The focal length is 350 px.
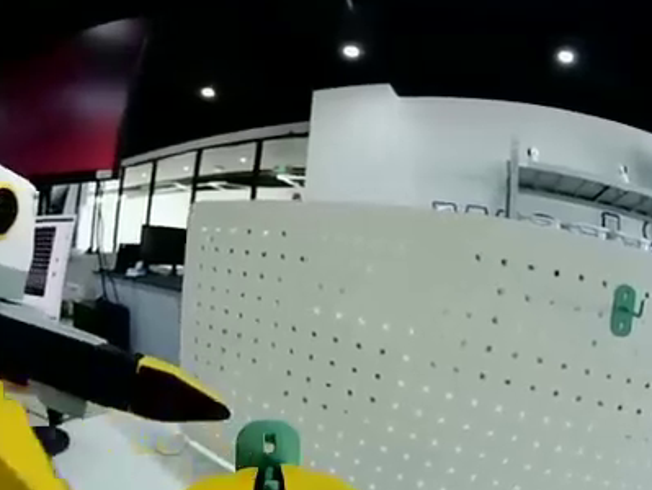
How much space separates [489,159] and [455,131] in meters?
0.348

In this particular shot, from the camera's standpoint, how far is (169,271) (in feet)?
8.578

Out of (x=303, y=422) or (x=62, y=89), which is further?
(x=62, y=89)

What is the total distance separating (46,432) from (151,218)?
504.5 centimetres

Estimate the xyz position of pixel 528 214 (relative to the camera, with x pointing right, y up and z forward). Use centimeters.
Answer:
(153.0, 29.0, 228.3)

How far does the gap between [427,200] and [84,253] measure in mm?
4602

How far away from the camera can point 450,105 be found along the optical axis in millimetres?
2585

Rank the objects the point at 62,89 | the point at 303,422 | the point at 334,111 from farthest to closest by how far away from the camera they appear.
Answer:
the point at 334,111 → the point at 62,89 → the point at 303,422

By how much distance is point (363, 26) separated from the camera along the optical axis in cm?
243.3

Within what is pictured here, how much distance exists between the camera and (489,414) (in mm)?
268

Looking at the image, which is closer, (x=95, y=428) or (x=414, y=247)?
(x=414, y=247)

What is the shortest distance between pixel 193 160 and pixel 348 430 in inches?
187.27

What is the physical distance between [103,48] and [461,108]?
266.5cm

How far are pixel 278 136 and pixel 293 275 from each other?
375.5 cm

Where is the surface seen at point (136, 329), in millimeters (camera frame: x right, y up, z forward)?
(-1320, -560, 2100)

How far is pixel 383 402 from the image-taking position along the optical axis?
0.317 m

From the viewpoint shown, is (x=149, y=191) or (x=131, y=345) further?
(x=149, y=191)

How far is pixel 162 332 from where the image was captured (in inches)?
78.08

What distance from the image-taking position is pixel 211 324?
427 mm

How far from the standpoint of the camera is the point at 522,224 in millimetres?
273

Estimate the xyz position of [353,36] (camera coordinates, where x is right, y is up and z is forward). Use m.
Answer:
(0.304, 1.796, 2.571)

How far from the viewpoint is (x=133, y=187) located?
494.8 cm

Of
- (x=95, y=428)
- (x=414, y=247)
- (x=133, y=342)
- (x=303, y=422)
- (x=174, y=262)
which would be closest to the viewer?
(x=414, y=247)
